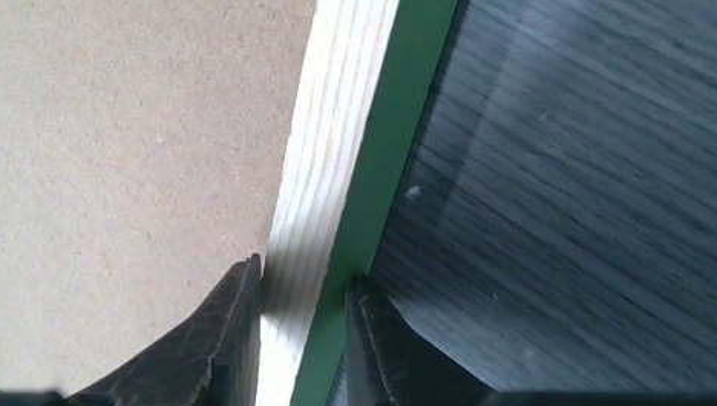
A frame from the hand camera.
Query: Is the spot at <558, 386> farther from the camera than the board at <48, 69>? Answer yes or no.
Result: No
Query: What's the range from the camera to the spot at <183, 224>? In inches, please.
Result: ~7.0 in
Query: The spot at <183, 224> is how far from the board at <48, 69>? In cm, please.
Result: ~6.3 cm
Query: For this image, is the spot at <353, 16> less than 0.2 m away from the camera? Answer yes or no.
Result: Yes
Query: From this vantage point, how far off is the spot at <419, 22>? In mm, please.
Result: ~109 mm
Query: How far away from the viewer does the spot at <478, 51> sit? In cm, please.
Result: ~11.6 cm
